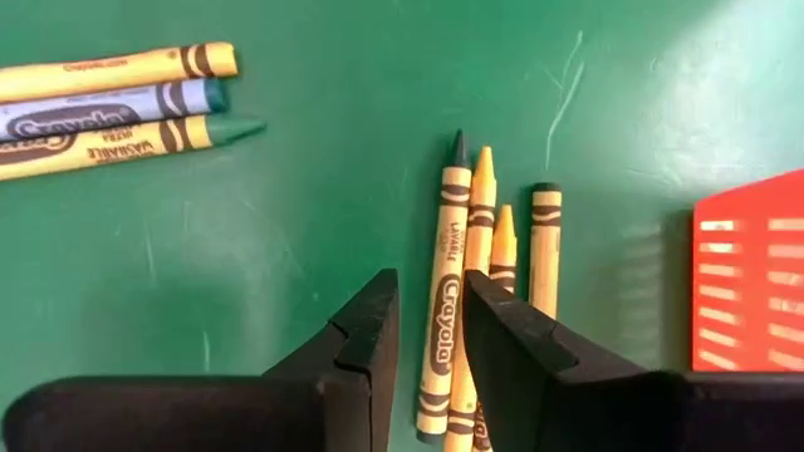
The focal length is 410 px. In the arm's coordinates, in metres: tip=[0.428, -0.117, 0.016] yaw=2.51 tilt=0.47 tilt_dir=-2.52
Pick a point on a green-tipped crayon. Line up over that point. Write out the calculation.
Green-tipped crayon: at (447, 308)
Going straight down, the gripper lands at: (428, 289)
Error right in the image ~ 0.005 m
Error up in the image ~ -0.005 m
Image right, in the arm's axes = (cos(yaw), sin(yaw)) = (cos(2.51), sin(2.51)) = (-0.807, 0.590)
Image up, in the arm's axes = (-sin(yaw), cos(yaw)) = (-0.590, -0.807)
Move = error right * image right + error up * image up = 0.005 * (-0.807, 0.590) + (-0.005) * (-0.590, -0.807) = (-0.001, 0.007) m
New position = tip + move = (0.428, -0.117) + (-0.001, 0.007) = (0.427, -0.110) m
Distance to move = sqrt((-0.001)**2 + 0.007**2) = 0.007 m
Lined up to begin with (within 0.02 m)? 0.007 < 0.02, so yes
